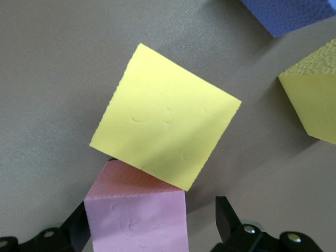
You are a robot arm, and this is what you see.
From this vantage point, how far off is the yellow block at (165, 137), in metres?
0.11 metres
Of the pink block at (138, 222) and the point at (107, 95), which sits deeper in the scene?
The point at (107, 95)
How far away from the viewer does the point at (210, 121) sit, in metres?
0.11 metres
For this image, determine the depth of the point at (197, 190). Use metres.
0.18 metres
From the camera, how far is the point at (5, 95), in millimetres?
156 millimetres
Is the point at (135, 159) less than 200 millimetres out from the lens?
Yep
